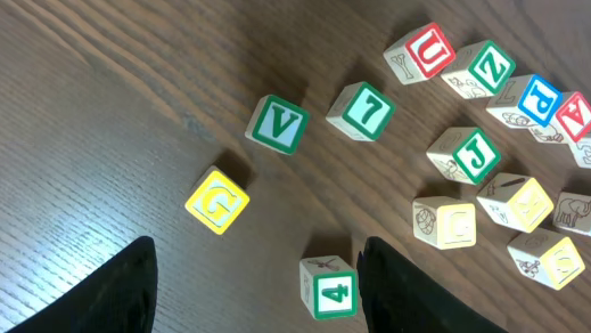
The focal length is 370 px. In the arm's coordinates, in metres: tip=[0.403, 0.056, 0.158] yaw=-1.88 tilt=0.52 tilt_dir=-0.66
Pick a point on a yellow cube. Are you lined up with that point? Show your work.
Yellow cube: pixel (219, 201)
Where the gripper would land: (211, 189)
Offset right in the picture: about 0.004 m
Offset up in the picture: about -0.007 m
Picture right, in the arm's axes = (cos(yaw), sin(yaw)) = (cos(-1.88), sin(-1.88)) = (-0.304, -0.953)
Picture up, in the arm's axes = (-sin(yaw), cos(yaw)) = (0.953, -0.304)
Move = offset right * picture right + offset up * picture up = 0.004 * (-0.304, -0.953) + (-0.007) * (0.953, -0.304) = (-0.008, -0.002) m
New position = tip + move = (0.403, 0.056) + (-0.008, -0.002) = (0.395, 0.054) m
Distance to move = sqrt((-0.008)^2 + (-0.002)^2) = 0.008 m
Lined up (within 0.02 m)? 0.008 < 0.02, so yes
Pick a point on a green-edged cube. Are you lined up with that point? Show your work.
Green-edged cube: pixel (277, 127)
Where the gripper would land: (211, 189)
Offset right in the picture: about 0.041 m
Offset up in the picture: about 0.039 m
Picture right, in the arm's axes = (cos(yaw), sin(yaw)) = (cos(-1.88), sin(-1.88)) = (-0.304, -0.953)
Picture up, in the arm's axes = (-sin(yaw), cos(yaw)) = (0.953, -0.304)
Move = offset right * picture right + offset up * picture up = 0.041 * (-0.304, -0.953) + 0.039 * (0.953, -0.304) = (0.025, -0.051) m
New position = tip + move = (0.403, 0.056) + (0.025, -0.051) = (0.428, 0.005) m
Distance to move = sqrt(0.025^2 + (-0.051)^2) = 0.057 m
Lined up (within 0.02 m)? 0.057 >= 0.02, so no
